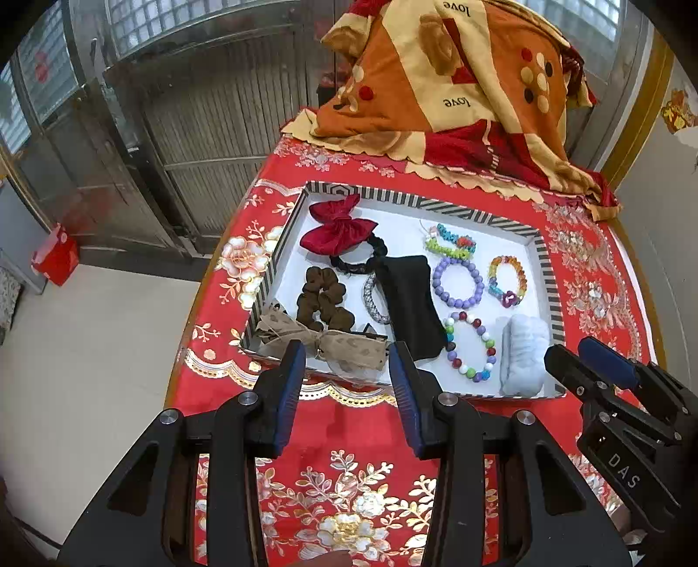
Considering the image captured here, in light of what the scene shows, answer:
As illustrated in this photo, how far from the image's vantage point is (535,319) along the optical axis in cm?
23.0

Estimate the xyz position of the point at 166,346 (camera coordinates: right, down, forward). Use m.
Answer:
(-0.857, 0.292, 1.064)

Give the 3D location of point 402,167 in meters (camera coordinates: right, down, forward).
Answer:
(0.093, -0.190, 0.400)

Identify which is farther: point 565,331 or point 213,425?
point 565,331

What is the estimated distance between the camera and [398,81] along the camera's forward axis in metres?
0.38

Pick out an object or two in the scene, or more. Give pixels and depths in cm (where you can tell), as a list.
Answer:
- brown scrunchie (323, 303): 25.8 cm
- tan bow (323, 343): 22.4 cm
- red bow (338, 229): 29.4 cm
- purple bead bracelet (457, 284)
- red bag (54, 255)

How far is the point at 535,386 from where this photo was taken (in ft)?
0.66

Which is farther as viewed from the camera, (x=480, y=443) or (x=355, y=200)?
(x=355, y=200)

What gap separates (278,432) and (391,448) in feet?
0.60

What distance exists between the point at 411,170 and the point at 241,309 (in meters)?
0.33

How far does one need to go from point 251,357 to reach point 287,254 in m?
0.12

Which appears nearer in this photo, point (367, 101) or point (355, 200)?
point (355, 200)

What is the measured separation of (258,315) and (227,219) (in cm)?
98.6

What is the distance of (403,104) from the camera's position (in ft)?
1.33

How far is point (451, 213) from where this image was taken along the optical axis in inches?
12.65

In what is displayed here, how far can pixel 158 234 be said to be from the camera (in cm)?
107.8

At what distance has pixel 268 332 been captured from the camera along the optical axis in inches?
8.91

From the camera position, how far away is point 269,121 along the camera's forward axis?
0.66m
